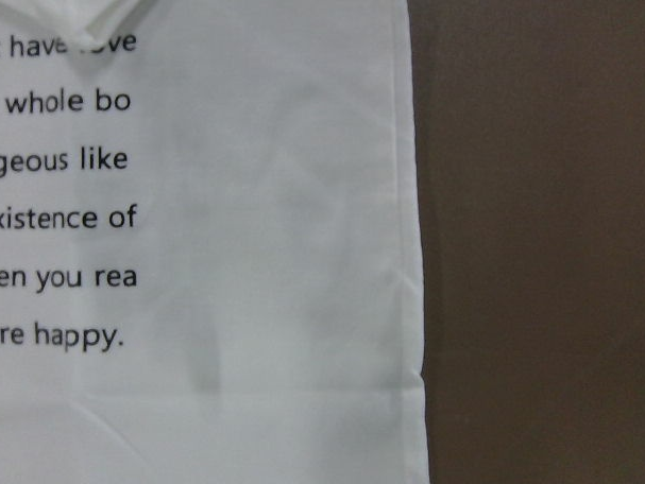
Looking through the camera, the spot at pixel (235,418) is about 0.180 metres away.
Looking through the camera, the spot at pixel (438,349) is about 0.175 metres away.
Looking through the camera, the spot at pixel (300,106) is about 0.178 metres away.
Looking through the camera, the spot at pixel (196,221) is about 0.182 metres away.
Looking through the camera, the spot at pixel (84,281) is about 0.184 metres away.
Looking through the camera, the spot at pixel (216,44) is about 0.182 metres away.
